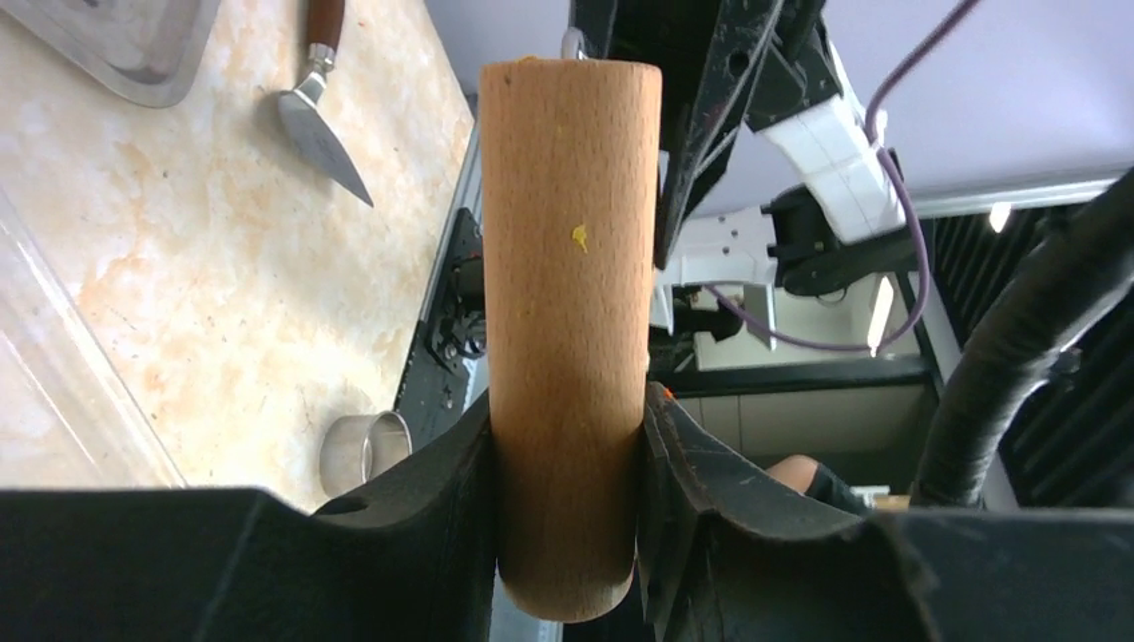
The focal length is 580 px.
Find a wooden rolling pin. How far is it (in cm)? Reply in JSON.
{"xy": [569, 110], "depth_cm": 8.7}
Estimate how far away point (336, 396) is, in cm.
43.7
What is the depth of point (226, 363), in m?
0.340
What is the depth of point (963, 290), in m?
3.864
